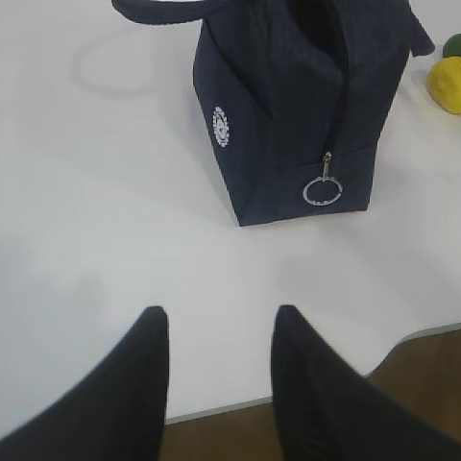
In the wrist camera frame, the gripper points at the bag near (298, 77) by going up.
I need to move sideways to line up with the bag near (298, 77), and the move is 5.2 cm right.
In the pointing direction, the distance still to close between the jaws and the bag near (298, 77) is 21.6 cm.
